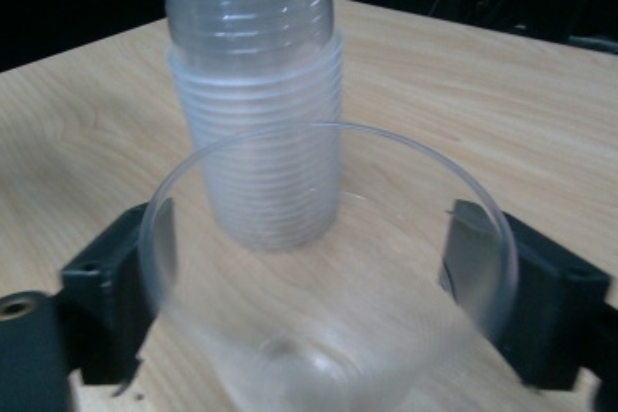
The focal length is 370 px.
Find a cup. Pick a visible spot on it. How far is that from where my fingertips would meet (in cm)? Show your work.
Where the fingertips would meet: at (301, 227), depth ≈ 11.2 cm
Cup: at (320, 321), depth ≈ 15.9 cm
Forward = object depth − fingertip depth = 15.9 − 11.2 = 4.7 cm
Right of the fingertips ≈ 1.2 cm
Down from the fingertips ≈ 4.3 cm
Total distance = √(forward² + right² + down²) = √(4.7² + 1.2² + 4.3²) = 6.5 cm
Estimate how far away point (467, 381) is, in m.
0.14
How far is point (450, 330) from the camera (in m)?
0.15
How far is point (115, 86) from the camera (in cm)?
34.9
